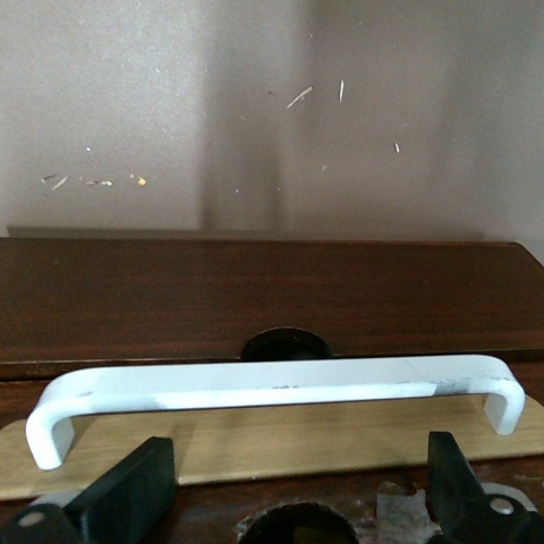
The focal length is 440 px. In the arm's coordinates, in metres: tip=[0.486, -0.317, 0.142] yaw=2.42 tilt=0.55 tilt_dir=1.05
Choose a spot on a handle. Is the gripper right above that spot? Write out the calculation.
Handle: at (279, 385)
Where the gripper would land: (282, 246)
Error right in the picture ~ -0.005 m
Error up in the picture ~ 0.040 m (measured parallel to the ground, though from here the point appears below the landing spot)
Picture right, in the arm's axes = (cos(yaw), sin(yaw)) = (cos(2.42), sin(2.42)) = (-0.751, 0.661)
Picture up, in the arm's axes = (-sin(yaw), cos(yaw)) = (-0.661, -0.751)
Move = error right * picture right + error up * picture up = -0.005 * (-0.751, 0.661) + 0.040 * (-0.661, -0.751) = (-0.023, -0.033) m
Goal = tip + move = (0.486, -0.317) + (-0.023, -0.033) = (0.463, -0.350) m
Distance to move = sqrt((-0.023)**2 + (-0.033)**2) = 0.040 m
Lined up (within 0.02 m)? 0.040 >= 0.02, so no
